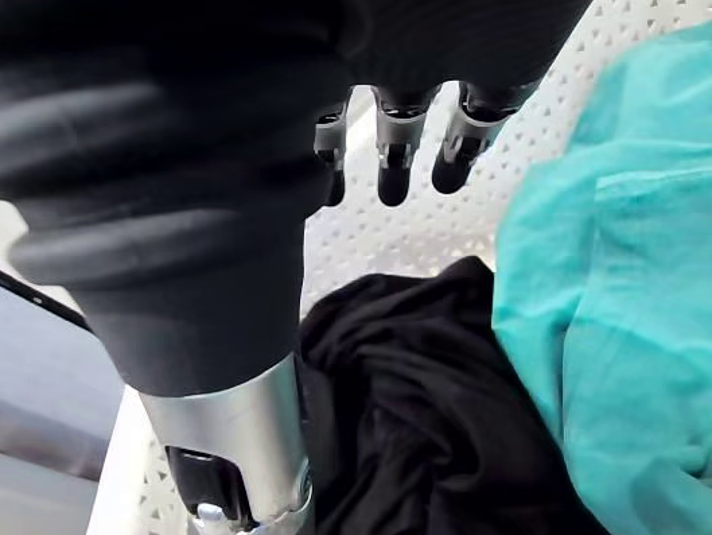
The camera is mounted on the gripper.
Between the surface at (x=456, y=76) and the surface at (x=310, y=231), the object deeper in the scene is the surface at (x=310, y=231).
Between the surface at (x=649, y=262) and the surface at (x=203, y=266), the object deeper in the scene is the surface at (x=649, y=262).
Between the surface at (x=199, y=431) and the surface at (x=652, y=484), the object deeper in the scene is the surface at (x=652, y=484).
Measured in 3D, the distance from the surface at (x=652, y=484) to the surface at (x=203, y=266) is 5.8 in.
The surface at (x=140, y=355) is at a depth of 2.3 in.
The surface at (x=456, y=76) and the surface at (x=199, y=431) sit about 3.4 in from each other.
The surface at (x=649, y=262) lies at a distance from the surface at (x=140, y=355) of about 6.8 in.
